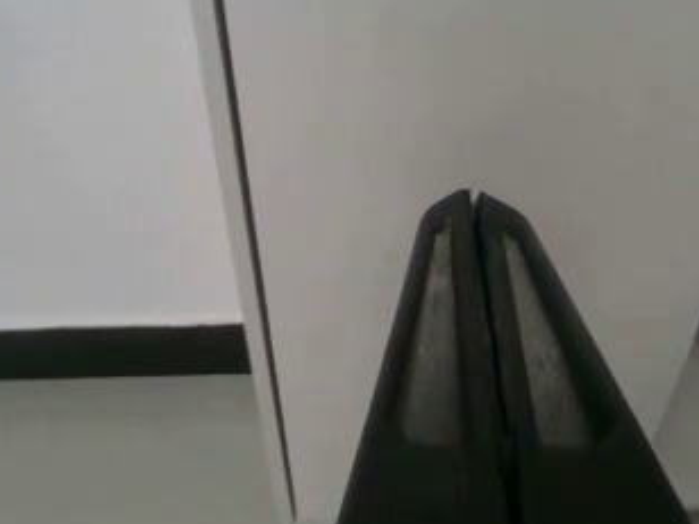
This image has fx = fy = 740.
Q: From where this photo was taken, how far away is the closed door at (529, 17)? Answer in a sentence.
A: The closed door at (529, 17) has a depth from the camera of 23.9 cm.
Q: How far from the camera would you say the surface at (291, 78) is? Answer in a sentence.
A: The estimated depth of the surface at (291, 78) from the camera is 25.0 cm.
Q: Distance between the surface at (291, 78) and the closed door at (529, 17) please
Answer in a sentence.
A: The direct distance between the surface at (291, 78) and the closed door at (529, 17) works out to 8.1 cm.
